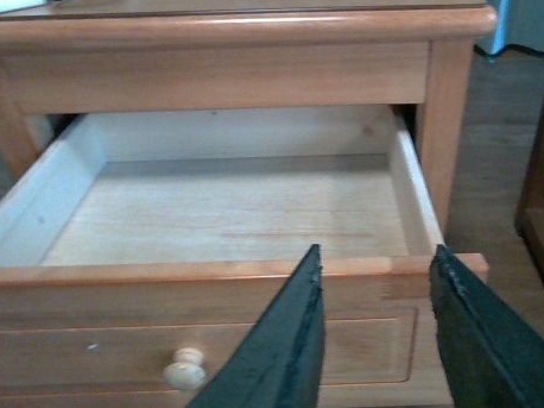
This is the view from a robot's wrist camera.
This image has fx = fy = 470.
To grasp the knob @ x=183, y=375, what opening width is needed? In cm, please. 2.2 centimetres
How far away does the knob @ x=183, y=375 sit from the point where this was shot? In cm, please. 28.8 centimetres
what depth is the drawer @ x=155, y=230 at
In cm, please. 45.9 centimetres
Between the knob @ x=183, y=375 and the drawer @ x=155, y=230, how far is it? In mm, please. 198 millimetres
